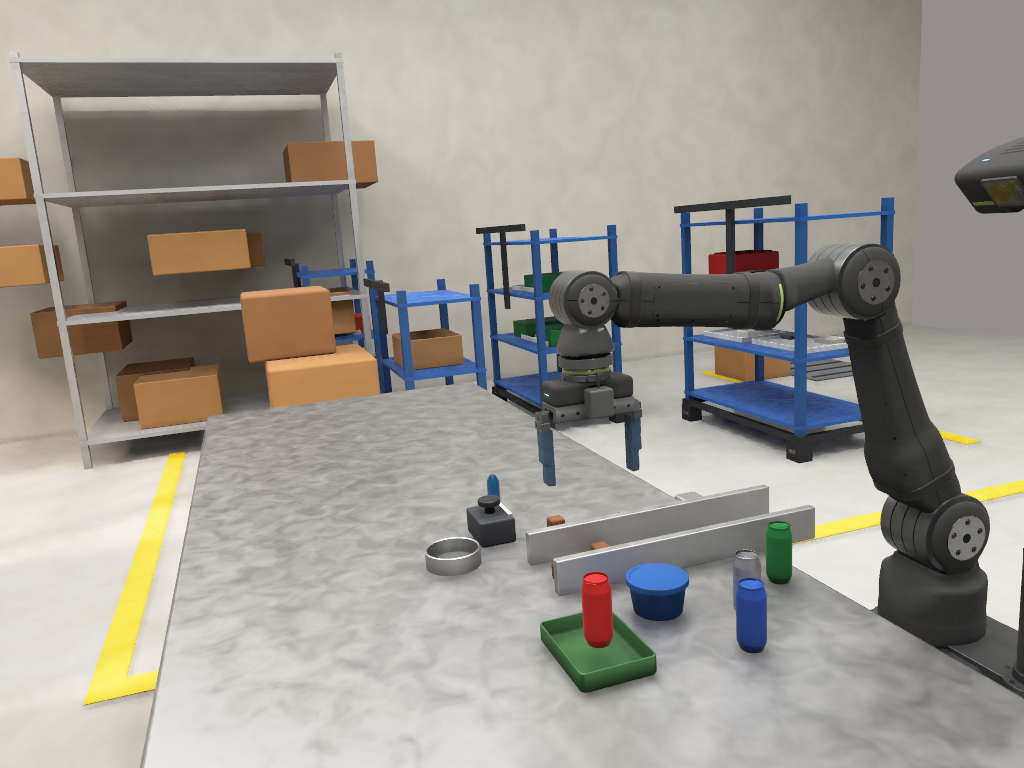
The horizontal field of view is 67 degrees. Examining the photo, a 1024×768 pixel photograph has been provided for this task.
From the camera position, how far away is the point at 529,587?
1291mm

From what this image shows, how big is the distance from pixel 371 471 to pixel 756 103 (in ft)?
26.408

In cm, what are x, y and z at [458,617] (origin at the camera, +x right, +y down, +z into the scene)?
(-8.3, 36.1, 120.6)

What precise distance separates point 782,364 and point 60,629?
6.052 meters

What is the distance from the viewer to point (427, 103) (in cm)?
749.2

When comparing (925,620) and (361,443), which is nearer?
(925,620)

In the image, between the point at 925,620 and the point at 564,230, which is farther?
the point at 564,230

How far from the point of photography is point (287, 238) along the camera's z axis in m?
7.276

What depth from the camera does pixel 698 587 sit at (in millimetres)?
1250

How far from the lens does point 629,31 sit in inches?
316.36

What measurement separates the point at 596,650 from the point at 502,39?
296.89 inches

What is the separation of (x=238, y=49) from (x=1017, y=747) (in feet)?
24.670

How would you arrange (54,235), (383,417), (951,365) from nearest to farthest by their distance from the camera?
(383,417), (54,235), (951,365)

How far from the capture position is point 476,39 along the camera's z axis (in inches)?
297.05

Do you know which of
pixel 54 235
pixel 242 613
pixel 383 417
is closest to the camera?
pixel 242 613

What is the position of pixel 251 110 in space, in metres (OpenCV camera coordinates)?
(-2.339, -2.455, 7.001)

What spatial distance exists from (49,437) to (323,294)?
358.4 cm

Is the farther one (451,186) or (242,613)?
(451,186)

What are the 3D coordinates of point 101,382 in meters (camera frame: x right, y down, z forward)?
(-3.664, -0.013, 6.961)

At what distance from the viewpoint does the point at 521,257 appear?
8.050m

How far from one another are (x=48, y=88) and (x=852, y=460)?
6.430 m

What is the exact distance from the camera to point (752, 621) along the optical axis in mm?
1038

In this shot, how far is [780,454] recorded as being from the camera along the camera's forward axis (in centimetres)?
495.8
